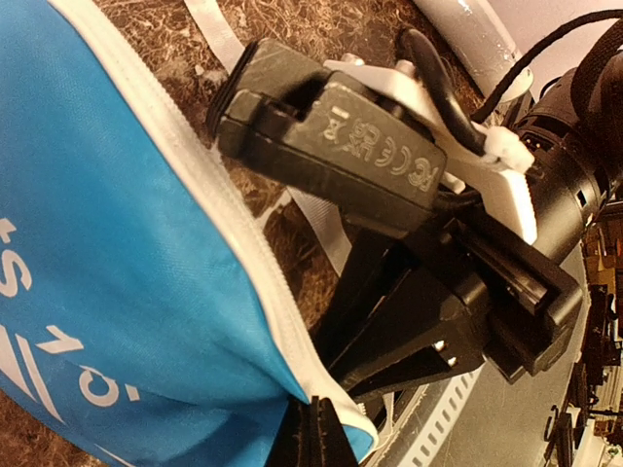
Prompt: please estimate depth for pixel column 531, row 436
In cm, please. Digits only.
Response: 33.2

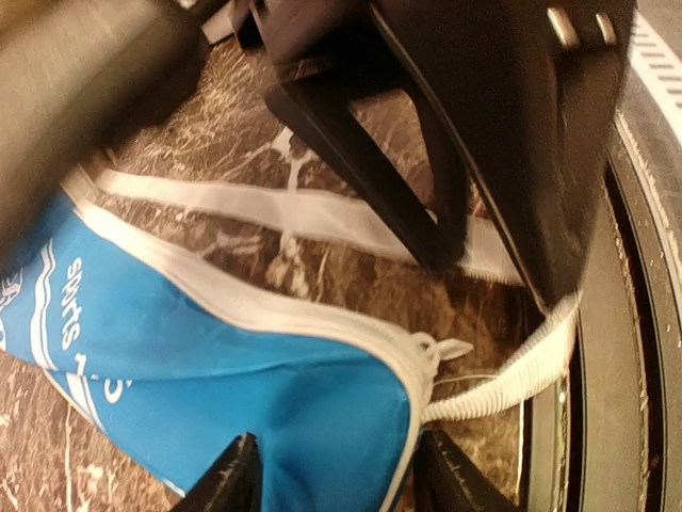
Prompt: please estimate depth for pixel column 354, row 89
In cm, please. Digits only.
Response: 9.5

